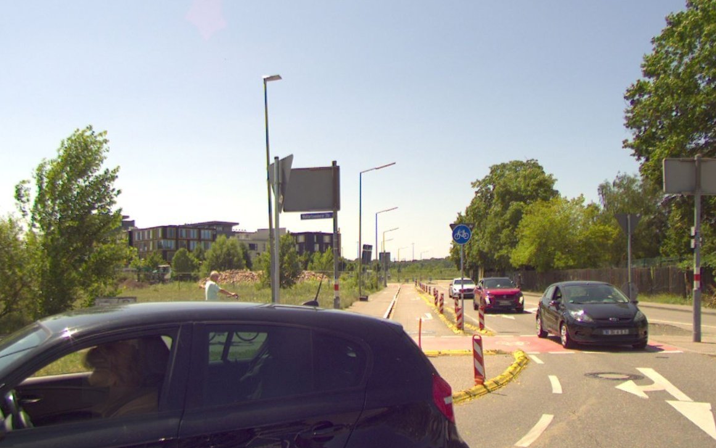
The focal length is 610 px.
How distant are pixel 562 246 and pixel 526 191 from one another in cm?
950

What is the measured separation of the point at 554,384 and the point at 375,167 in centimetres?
3293

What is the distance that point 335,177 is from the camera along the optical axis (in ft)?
51.3

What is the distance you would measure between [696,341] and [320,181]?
9438 mm

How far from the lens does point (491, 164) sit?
79.1 metres

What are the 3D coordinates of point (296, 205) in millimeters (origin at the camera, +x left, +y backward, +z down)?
(1599, -15846, -450)

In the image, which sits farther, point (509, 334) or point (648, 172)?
point (648, 172)

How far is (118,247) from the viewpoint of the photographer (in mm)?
18069

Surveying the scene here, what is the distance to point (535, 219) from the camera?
189ft

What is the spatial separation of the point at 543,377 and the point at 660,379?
5.45 ft

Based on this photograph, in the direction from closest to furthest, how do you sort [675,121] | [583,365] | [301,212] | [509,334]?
1. [583,365]
2. [301,212]
3. [509,334]
4. [675,121]

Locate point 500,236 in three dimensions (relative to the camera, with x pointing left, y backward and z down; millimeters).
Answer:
(-15552, -69662, 1456)

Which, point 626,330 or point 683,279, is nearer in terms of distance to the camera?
point 626,330

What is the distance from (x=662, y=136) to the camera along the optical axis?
47851 millimetres

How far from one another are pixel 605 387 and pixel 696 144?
36889 mm

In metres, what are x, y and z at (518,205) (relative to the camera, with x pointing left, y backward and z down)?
(-15.83, -63.42, -1.65)

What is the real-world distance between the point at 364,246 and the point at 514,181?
31713 millimetres

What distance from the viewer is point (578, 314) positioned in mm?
13707

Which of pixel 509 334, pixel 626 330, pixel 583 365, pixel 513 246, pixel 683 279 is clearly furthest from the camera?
pixel 513 246

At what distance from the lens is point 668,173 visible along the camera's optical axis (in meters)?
15.1

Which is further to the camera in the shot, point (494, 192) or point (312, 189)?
point (494, 192)

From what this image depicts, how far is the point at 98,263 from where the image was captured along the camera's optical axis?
18.9 meters

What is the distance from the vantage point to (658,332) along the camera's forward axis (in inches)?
660
